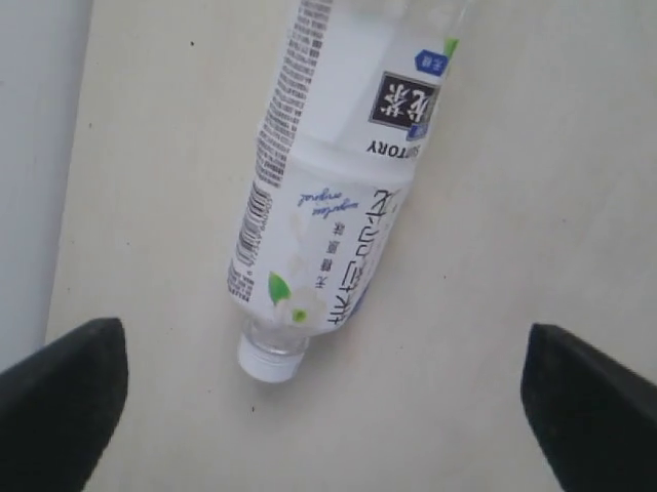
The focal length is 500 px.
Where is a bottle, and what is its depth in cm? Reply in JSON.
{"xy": [329, 194], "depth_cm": 17.4}
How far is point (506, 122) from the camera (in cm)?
19.9
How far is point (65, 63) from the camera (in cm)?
30.1
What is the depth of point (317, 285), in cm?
18.7
